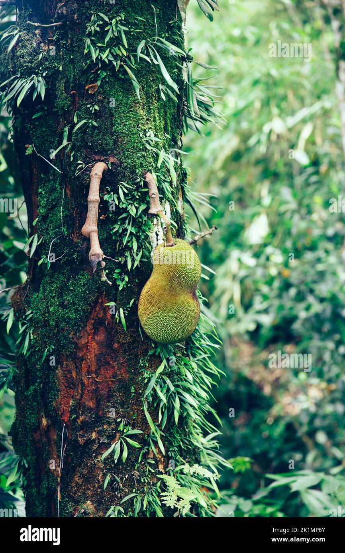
[request] What distance separates the green jackfruit seen at (x=171, y=294) from the green leaf seen at (x=166, y=73)? (Unit: m) Digits only.
[reply] 0.6
[request] Report the depth value at the green leaf seen at (x=166, y=73). (Unit: m) Digits only.
[reply] 1.8
[request] For a 0.2 m opening, is the green jackfruit seen at (x=171, y=294) narrow enough?
[reply] yep
[request] How far is the green jackfruit seen at (x=171, y=294) from me, looking through this camera? (Unit: m) Digits only.
[reply] 1.7
